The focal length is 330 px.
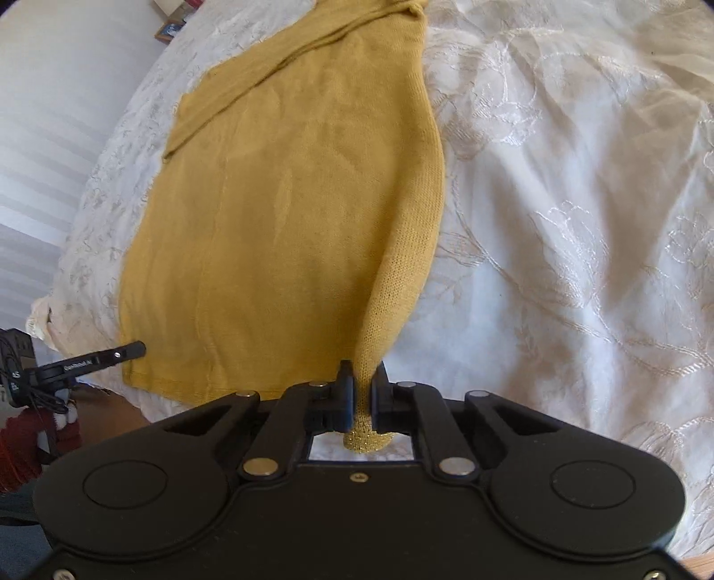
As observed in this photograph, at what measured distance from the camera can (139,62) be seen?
1228mm

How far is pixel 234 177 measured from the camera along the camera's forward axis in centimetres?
24.8

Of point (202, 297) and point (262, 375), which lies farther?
point (202, 297)

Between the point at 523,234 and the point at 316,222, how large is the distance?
0.352 feet

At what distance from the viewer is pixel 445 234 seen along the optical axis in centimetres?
14.3

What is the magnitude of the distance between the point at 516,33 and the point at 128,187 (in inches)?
25.20

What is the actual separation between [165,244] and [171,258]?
0.112ft

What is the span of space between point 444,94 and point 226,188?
185 millimetres

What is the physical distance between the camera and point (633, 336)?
98 millimetres

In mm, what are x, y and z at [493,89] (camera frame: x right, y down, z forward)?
(72, -113, 146)

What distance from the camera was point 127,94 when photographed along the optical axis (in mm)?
1226

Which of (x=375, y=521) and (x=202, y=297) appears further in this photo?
(x=202, y=297)

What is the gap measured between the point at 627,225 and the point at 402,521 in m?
0.134

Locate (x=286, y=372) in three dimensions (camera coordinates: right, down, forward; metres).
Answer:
(-0.044, 0.044, 0.184)

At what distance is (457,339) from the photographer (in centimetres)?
13.6

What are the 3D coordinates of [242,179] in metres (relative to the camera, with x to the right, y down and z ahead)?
(-0.095, -0.092, 0.240)

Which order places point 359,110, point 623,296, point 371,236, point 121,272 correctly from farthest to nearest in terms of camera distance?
point 121,272 → point 359,110 → point 371,236 → point 623,296

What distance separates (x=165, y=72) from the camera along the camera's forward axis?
2.341 feet

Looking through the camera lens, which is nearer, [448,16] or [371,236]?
[371,236]

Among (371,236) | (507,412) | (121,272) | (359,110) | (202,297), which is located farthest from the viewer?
(121,272)

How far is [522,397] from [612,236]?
0.252 feet

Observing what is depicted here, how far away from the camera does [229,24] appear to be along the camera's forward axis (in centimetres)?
52.8

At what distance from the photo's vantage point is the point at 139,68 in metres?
1.238
